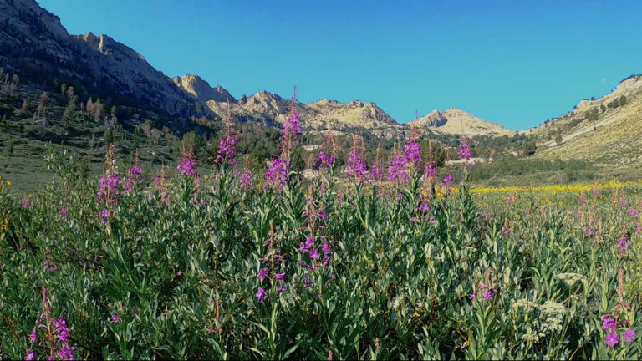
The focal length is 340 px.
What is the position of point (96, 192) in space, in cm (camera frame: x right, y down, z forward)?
(-433, 23, 656)

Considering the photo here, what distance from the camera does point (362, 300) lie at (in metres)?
3.23

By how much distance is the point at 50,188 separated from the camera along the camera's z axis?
8.12 meters

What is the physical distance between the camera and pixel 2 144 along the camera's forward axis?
7625 cm

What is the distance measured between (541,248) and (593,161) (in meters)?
84.6

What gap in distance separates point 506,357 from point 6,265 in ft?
19.7

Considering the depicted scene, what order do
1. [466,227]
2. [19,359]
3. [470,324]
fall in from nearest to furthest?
1. [19,359]
2. [470,324]
3. [466,227]

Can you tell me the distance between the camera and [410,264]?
4117 mm

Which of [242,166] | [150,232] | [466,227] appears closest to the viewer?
[150,232]

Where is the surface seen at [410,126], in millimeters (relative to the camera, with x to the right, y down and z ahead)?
(1986, -1203, 7582)

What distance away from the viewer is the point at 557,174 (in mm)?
51125

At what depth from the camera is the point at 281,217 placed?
530 centimetres

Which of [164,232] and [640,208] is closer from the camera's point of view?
[164,232]

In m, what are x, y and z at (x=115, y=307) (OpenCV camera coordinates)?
(-1.80, 1.11, 2.99)

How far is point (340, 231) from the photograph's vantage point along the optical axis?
566 cm

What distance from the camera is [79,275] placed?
3811mm

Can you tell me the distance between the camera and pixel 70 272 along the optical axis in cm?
415

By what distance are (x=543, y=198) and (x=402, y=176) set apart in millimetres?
18511

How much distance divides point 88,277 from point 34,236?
346cm

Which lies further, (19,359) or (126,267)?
(126,267)

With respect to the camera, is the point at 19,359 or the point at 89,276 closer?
the point at 19,359

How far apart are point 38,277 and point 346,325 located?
3776 millimetres

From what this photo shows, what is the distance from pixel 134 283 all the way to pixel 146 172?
5.92 metres
